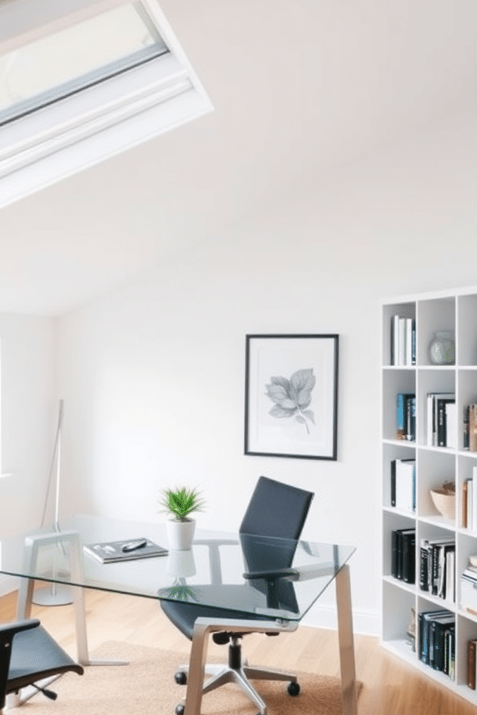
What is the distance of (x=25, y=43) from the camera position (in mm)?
2494

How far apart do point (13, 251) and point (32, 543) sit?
165 cm

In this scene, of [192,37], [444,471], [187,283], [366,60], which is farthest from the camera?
[187,283]

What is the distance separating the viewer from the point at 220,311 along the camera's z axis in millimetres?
5119

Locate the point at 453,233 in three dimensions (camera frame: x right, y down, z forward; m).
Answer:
(1.21, -0.70, 4.54)

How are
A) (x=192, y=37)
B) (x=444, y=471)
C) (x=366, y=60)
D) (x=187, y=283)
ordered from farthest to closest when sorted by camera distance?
1. (x=187, y=283)
2. (x=444, y=471)
3. (x=366, y=60)
4. (x=192, y=37)

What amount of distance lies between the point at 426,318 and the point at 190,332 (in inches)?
65.7

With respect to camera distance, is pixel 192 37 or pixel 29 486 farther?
pixel 29 486

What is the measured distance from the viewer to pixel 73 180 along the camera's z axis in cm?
360

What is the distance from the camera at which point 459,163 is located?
455 centimetres

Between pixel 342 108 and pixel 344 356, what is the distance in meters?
1.48

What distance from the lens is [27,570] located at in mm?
2971

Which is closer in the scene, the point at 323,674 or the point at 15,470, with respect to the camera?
the point at 323,674

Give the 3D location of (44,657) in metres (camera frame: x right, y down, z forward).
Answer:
(-0.70, 1.09, 2.71)

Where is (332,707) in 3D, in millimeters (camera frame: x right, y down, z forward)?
(433, 1619, 3517)

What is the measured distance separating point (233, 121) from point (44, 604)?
315 cm

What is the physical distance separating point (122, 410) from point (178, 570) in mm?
2509

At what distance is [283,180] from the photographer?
15.6 feet

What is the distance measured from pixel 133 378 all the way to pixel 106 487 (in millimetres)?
811

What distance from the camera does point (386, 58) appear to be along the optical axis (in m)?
3.61

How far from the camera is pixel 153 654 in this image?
4102 millimetres

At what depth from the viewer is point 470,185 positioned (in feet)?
14.8
